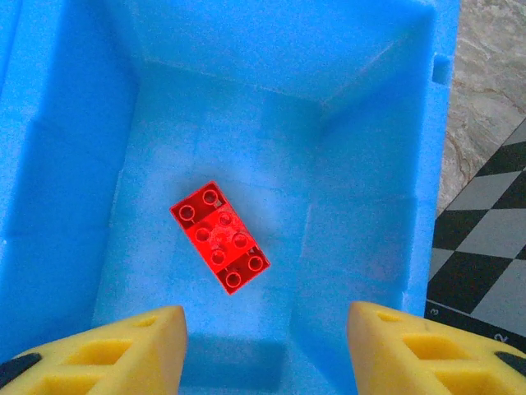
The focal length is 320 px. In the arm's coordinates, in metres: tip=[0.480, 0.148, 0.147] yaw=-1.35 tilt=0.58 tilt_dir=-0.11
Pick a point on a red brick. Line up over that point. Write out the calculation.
Red brick: pixel (221, 237)
Going straight down, the gripper lands at: (230, 274)
Gap right in the picture: about -0.005 m
Gap up in the picture: about 0.023 m
Picture right, in the arm's axes = (cos(yaw), sin(yaw)) = (cos(-1.35), sin(-1.35)) = (0.219, -0.976)
Picture up, in the arm's axes = (-sin(yaw), cos(yaw)) = (0.976, 0.219)
Move = gap right * picture right + gap up * picture up = -0.005 * (0.219, -0.976) + 0.023 * (0.976, 0.219) = (0.021, 0.010) m
Goal = tip + move = (0.480, 0.148) + (0.021, 0.010) = (0.501, 0.158) m
Distance to move = sqrt(0.021^2 + 0.010^2) = 0.023 m
Lined up before moving (within 0.02 m)? 0.023 >= 0.02, so no
